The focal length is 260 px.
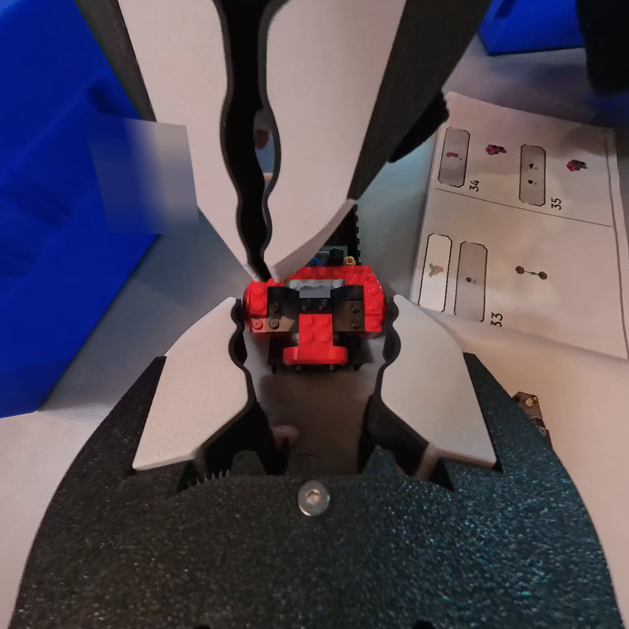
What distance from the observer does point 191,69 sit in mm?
62

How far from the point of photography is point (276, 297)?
12.9cm

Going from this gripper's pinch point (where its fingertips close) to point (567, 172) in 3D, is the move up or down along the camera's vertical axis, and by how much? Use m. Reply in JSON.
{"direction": "up", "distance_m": 0.091}

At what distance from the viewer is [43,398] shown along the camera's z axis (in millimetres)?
132

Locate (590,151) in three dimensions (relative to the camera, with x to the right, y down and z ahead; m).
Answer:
(0.202, -0.119, 0.193)

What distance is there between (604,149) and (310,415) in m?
0.283

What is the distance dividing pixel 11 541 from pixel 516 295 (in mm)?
281

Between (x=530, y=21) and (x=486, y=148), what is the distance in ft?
0.379

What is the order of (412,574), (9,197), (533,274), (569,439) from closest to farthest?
(412,574) < (9,197) < (569,439) < (533,274)

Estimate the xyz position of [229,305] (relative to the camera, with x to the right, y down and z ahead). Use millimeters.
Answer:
(-37, -4, 116)

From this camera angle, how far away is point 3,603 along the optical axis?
0.364ft

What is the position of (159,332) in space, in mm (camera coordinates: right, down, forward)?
(-87, 10, 149)

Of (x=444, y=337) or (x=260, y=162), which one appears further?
(x=260, y=162)

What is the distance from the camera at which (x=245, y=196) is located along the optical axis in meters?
0.082

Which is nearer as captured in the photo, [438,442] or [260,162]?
[438,442]

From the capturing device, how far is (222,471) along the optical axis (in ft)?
0.228

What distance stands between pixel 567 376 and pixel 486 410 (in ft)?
0.367

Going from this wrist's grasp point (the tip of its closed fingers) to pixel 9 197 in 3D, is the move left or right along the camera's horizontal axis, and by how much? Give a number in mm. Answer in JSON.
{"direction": "left", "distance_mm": 99}

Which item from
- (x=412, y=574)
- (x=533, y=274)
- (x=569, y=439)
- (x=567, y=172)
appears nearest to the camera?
(x=412, y=574)

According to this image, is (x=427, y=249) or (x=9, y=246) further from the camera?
(x=427, y=249)

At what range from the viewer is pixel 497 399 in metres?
0.072

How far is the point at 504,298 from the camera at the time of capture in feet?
0.510

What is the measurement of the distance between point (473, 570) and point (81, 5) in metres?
0.134

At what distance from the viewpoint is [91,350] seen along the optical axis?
14.5cm

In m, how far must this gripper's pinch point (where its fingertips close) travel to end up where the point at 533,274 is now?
0.136

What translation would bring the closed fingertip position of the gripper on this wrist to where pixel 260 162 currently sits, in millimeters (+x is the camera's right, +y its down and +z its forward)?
(-38, -99, 44)

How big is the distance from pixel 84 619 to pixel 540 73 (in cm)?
37.6
